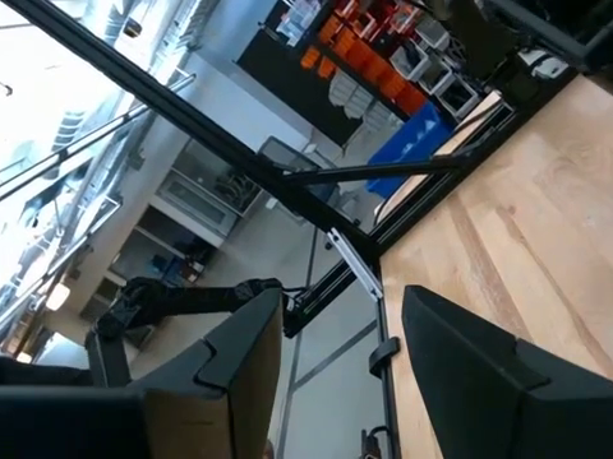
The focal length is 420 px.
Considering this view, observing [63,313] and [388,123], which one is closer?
[388,123]

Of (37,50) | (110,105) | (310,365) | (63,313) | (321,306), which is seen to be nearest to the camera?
(321,306)

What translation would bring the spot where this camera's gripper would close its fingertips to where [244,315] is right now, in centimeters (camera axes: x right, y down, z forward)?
(-2.2, -0.1, -2.4)

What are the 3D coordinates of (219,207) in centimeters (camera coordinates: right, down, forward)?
(-114.3, -29.0, 538.2)

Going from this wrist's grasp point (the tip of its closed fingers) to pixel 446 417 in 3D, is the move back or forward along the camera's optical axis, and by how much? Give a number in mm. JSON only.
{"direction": "back", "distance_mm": 28}

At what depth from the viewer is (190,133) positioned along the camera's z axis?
683mm

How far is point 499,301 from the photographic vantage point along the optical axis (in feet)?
1.52

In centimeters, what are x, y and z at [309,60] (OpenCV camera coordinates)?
(2.0, -108.0, 263.6)

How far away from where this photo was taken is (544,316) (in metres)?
0.40

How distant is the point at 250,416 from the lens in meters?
0.07

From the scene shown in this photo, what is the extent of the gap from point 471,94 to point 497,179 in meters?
1.74

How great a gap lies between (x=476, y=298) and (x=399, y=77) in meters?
2.13

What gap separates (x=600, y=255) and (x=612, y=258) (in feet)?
0.04

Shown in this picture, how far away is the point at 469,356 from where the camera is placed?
0.235 ft

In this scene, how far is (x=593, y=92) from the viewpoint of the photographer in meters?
0.54

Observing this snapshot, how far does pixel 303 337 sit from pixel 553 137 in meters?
2.65

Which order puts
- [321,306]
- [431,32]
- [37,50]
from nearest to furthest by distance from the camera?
[321,306] < [431,32] < [37,50]

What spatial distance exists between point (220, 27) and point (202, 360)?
537.1 centimetres

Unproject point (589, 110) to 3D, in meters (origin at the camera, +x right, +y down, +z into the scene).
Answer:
(0.359, -0.151, 0.524)

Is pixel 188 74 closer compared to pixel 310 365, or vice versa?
pixel 310 365

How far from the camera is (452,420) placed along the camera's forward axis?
0.08 meters

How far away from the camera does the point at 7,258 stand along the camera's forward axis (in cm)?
478.2

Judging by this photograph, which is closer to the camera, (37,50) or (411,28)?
(411,28)

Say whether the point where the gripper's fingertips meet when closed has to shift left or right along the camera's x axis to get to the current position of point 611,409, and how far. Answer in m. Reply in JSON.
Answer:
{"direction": "right", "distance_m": 0.023}

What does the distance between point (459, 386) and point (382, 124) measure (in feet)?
9.35

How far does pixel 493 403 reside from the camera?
0.07 meters

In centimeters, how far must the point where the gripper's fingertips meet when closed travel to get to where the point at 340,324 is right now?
261.8
